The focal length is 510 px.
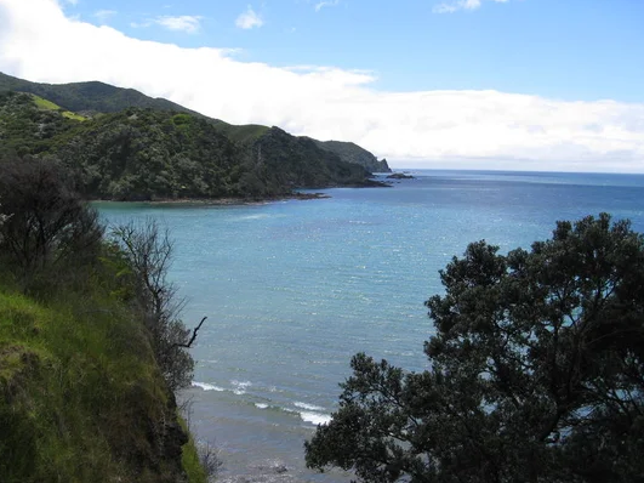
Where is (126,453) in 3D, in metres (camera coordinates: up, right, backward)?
(-3.66, -3.38, -8.72)

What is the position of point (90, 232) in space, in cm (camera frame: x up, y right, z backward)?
(27, -696, -1528)

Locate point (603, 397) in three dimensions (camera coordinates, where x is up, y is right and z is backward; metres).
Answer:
(-2.99, 5.38, -9.89)

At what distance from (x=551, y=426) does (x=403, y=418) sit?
8.71ft

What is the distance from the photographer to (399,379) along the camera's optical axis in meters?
10.6

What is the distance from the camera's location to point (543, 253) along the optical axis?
10.2 m

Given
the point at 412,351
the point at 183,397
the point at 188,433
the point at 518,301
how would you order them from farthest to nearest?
1. the point at 412,351
2. the point at 183,397
3. the point at 188,433
4. the point at 518,301

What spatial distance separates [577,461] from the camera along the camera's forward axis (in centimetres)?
890

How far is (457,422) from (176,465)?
213 inches

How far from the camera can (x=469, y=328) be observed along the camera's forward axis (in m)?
10.6

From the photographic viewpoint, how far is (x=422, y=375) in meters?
10.1

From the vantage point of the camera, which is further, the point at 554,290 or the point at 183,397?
the point at 183,397

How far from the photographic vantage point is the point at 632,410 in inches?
407

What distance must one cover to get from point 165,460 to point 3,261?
5970mm

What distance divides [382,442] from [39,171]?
32.9 feet

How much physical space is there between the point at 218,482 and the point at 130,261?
24.6ft

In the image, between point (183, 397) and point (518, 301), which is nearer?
point (518, 301)

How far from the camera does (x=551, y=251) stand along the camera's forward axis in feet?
32.1

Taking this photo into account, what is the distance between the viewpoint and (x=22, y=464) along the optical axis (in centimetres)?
667

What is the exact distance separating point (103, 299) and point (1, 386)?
5.08 m

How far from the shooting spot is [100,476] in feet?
25.2

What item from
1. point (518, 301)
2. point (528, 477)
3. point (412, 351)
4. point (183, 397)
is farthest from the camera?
point (412, 351)
